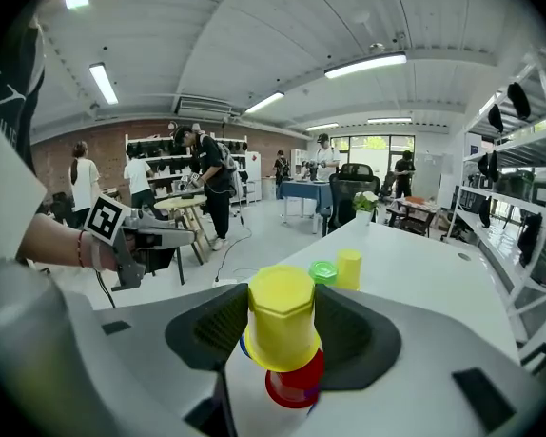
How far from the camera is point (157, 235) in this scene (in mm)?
208

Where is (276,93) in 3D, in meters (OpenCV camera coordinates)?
(0.037, -2.365, 2.219)

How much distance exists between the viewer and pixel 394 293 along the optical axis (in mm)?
228

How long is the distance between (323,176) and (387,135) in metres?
3.764

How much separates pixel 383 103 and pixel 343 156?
2475 mm

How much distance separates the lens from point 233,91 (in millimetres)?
2584

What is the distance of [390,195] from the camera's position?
386.6 cm

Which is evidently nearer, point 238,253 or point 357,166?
point 357,166

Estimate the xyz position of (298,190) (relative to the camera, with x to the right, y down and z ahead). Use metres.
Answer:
(0.395, -0.434, 2.217)

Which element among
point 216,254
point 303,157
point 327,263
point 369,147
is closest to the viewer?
point 327,263

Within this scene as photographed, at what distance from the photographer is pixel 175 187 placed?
9.435ft

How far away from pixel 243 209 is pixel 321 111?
369.5 centimetres

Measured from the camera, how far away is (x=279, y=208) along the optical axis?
3.625 metres

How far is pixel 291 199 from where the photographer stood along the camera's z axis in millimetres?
4383

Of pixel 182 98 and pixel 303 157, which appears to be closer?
pixel 182 98

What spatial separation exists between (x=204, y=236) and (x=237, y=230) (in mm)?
644

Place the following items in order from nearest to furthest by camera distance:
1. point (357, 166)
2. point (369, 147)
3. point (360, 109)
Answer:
point (357, 166) → point (360, 109) → point (369, 147)

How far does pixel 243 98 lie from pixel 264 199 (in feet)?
9.616

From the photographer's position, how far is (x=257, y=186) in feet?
13.930

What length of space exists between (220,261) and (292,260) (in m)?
1.453

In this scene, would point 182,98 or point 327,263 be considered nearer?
point 327,263

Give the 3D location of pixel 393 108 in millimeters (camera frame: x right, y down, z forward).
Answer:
(2859, -2655, 2267)

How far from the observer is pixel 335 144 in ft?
15.924
